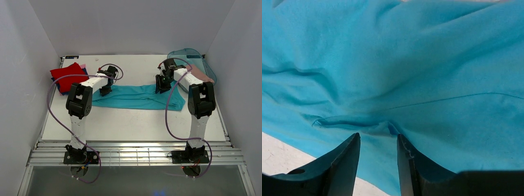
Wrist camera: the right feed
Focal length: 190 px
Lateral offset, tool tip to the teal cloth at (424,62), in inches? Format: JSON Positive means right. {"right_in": 1.3}
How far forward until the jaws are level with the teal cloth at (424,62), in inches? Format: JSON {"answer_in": 1.4}
